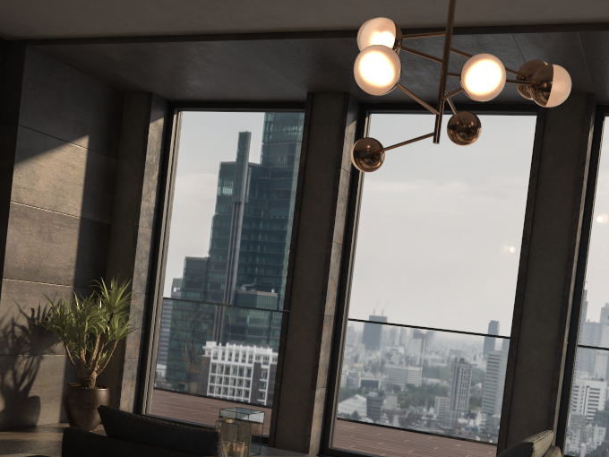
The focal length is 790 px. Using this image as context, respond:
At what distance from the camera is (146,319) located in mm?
7441

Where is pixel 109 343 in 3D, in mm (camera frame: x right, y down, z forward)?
(-1783, 1057, 7306)

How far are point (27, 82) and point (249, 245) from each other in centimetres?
217

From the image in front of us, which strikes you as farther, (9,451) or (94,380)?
(94,380)

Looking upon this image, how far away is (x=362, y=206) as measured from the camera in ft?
22.1

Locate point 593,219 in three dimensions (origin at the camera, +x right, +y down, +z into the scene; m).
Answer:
(2.18, -0.07, 5.90)

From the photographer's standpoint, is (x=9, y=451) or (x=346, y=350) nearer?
(x=9, y=451)

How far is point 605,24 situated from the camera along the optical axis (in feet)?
15.3

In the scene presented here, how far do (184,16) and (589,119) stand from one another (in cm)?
290

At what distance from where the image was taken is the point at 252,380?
6931mm

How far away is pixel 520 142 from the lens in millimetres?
6232

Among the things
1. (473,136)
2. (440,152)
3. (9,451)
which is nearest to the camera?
(473,136)

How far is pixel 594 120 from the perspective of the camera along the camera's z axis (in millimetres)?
5907

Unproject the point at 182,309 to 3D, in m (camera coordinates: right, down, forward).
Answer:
(-1.12, 0.75, 7.34)

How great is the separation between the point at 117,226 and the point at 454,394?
3.44 metres

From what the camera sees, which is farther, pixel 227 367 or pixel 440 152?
pixel 227 367

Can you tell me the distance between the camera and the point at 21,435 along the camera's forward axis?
619 centimetres

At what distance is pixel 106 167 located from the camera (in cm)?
740

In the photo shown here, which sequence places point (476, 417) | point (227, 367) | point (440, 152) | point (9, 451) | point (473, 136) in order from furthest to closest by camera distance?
point (227, 367)
point (440, 152)
point (476, 417)
point (9, 451)
point (473, 136)

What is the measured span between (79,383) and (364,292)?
2579 mm

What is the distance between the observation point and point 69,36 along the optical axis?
631cm

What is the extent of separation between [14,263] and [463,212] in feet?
11.8

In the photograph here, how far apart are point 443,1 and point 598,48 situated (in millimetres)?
1042
